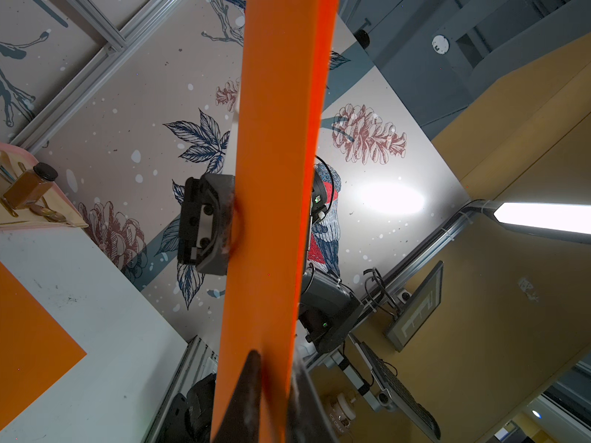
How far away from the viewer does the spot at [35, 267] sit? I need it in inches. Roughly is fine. Looks like 18 inches.
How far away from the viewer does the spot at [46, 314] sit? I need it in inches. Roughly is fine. Looks like 17 inches.
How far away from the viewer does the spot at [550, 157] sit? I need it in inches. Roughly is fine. Looks like 37 inches.
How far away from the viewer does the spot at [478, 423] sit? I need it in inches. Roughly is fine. Looks like 40 inches.
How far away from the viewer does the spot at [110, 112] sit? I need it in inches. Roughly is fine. Looks like 27 inches.
